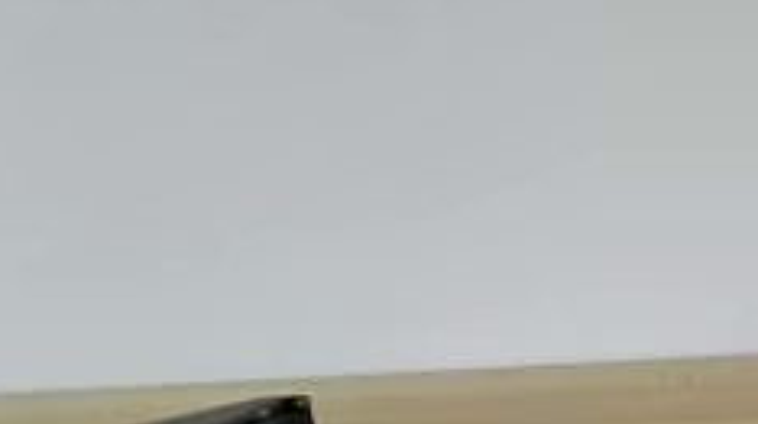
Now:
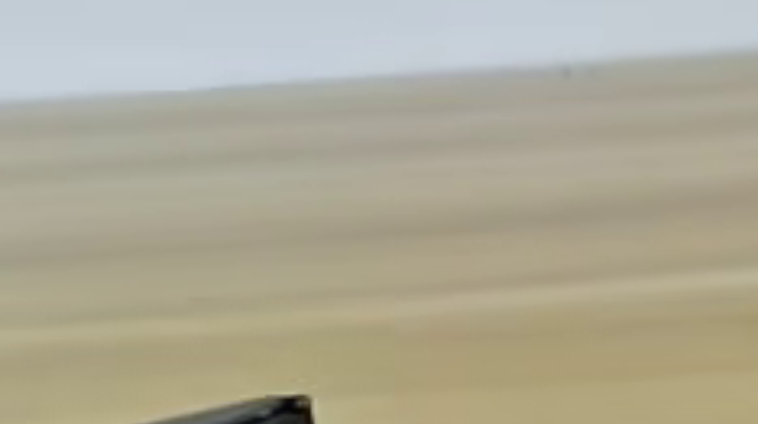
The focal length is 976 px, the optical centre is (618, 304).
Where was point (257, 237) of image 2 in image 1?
out of view
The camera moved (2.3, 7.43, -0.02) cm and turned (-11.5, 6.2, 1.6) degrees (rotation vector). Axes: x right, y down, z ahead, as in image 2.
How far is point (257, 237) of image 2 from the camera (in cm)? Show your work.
Match in image 1: out of view, so can't triangulate
Estimated depth ≈ 35.2 cm
